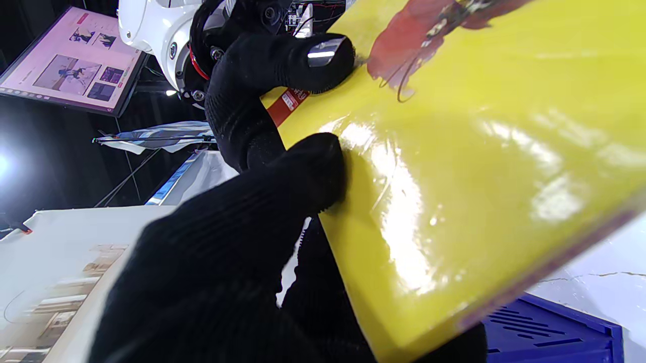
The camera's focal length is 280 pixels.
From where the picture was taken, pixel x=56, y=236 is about 38.3 inches away.
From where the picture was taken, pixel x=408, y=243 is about 3.0 inches away.
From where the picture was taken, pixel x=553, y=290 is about 7.8 inches away.
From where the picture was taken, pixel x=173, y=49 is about 8.2 inches away.
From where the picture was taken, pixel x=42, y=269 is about 32.8 inches away.
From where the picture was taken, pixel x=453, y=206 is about 2.8 inches away.
